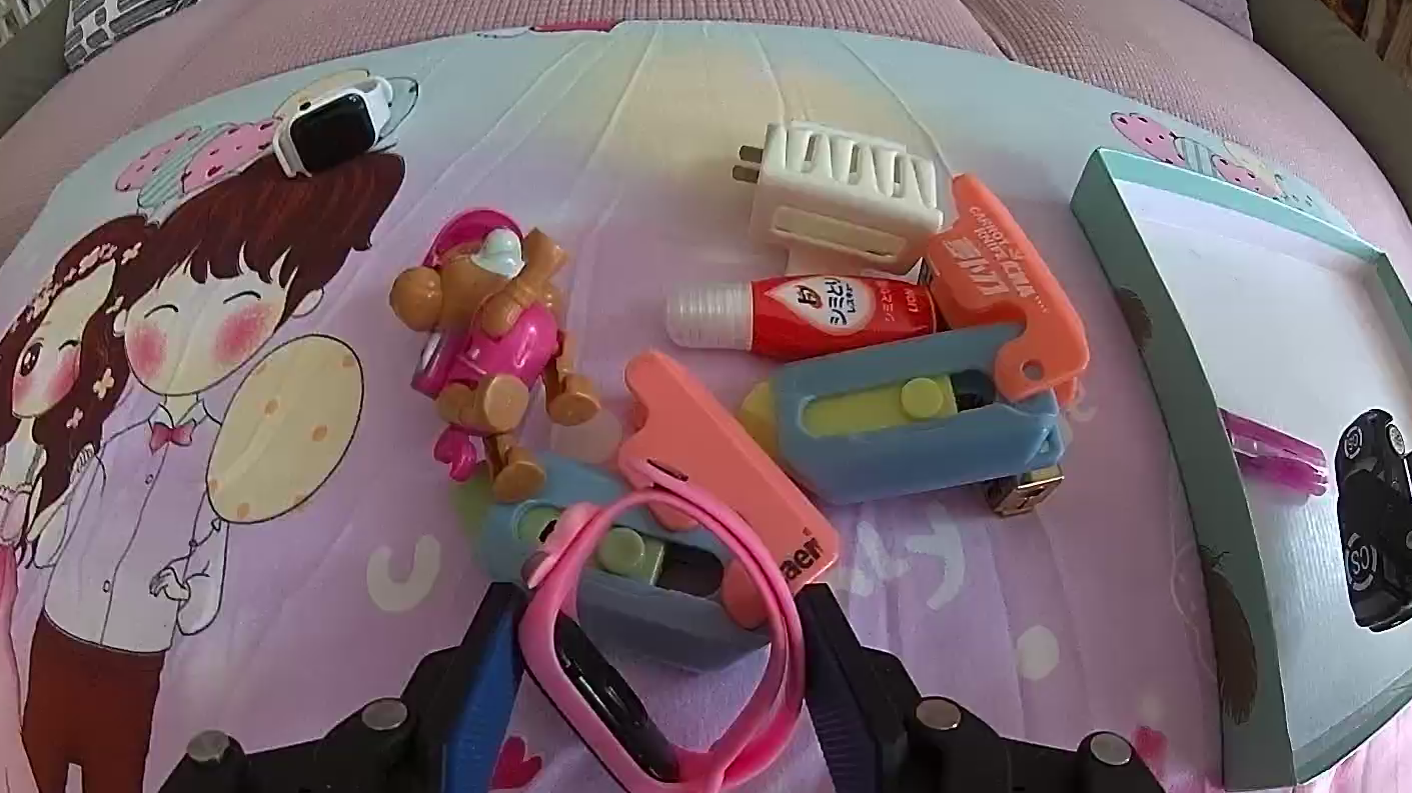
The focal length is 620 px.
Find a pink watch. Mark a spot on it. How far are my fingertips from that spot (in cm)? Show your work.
Where the fingertips would meet: pixel (652, 602), depth ≈ 13.1 cm
Pink watch: pixel (569, 671), depth ≈ 10.8 cm
Ahead = object depth − fingertip depth = 10.8 − 13.1 = -2.3 cm
Right of the fingertips ≈ -1.5 cm
Down from the fingertips ≈ 0.8 cm
Distance = √(ahead² + right² + down²) = √((-2.3)² + (-1.5)² + 0.8²) = 2.9 cm
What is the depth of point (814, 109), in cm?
22.4
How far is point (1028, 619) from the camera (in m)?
0.13
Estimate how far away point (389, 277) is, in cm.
18.8
